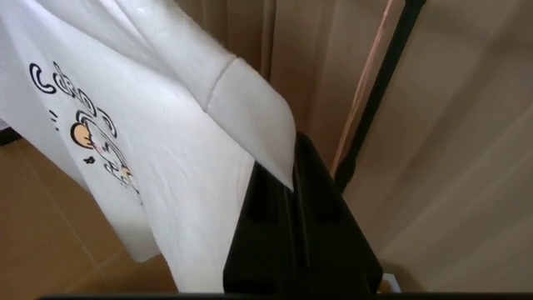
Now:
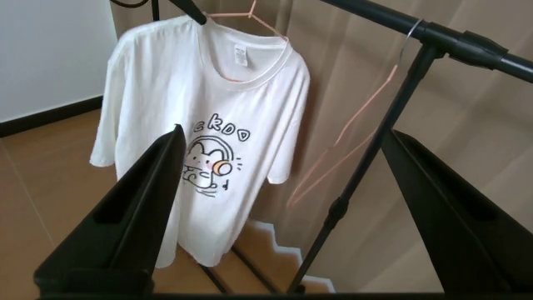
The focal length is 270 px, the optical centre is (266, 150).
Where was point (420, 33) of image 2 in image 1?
out of view
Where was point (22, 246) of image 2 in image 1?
[48, 241]
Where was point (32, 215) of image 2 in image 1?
[52, 212]
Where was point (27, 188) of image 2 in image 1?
[44, 187]
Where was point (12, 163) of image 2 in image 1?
[28, 165]
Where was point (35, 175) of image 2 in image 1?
[50, 174]
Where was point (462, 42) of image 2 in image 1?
out of view
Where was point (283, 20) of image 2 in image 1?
out of view
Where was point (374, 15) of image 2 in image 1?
out of view
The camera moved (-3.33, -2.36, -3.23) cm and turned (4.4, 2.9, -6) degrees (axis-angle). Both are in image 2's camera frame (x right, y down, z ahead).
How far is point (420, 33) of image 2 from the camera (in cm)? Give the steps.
In image 1: out of view, so can't triangulate
Depth by eye ≈ 35.4 cm
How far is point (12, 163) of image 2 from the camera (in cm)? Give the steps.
In image 1: (28, 165)
Lens distortion: small
Without the rotation = (28, 165) rotated by (-4.4, -2.9, 6) degrees = (0, 160)
Shift in x = 0 - 12 = -12 px
Pixels from centre = 0 - 266 = -266 px
Depth = (focal length × move right - pixels from centre × move ahead) / shift = (270 × (-3.33) - (-266) × (-3.23)) / (-12) = (-899.1 - 859.18) / (-12) = -1758.28 / (-12) = 146.5 cm
